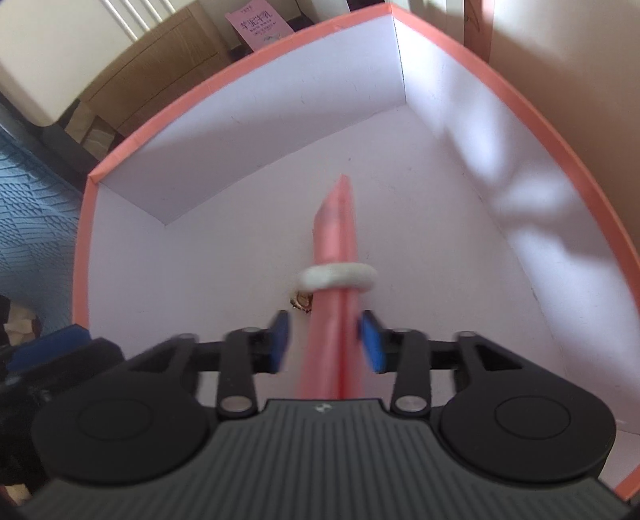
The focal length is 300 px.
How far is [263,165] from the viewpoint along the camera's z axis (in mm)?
252

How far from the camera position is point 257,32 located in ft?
2.467

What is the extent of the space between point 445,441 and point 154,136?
0.254 metres

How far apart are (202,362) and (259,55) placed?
204 mm

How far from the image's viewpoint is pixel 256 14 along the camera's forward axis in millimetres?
724

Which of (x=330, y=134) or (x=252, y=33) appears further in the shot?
(x=252, y=33)

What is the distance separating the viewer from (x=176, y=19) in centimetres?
63.1

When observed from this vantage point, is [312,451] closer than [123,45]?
Yes

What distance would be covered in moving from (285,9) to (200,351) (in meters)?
1.233

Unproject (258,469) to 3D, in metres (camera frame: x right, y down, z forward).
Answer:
(-0.010, 0.036, 0.040)

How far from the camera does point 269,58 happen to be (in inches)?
6.86

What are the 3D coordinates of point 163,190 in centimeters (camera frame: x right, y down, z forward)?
(-14.5, -6.2, 24.0)

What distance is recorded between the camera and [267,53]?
0.174 m

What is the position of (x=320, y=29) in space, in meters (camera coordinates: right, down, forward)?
(0.000, -0.166, 0.166)

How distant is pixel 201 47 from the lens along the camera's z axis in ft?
2.454

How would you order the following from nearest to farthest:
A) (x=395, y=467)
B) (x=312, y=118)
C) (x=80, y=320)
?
1. (x=395, y=467)
2. (x=80, y=320)
3. (x=312, y=118)

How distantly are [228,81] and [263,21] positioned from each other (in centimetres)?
87.9

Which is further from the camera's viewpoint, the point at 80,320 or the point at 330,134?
the point at 330,134

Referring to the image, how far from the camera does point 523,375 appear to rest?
5.5cm

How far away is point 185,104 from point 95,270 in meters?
0.147

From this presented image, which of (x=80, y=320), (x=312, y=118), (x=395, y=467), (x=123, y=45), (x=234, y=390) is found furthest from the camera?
(x=123, y=45)

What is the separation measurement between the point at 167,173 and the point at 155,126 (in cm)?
4.7

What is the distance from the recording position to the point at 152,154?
20.6 cm
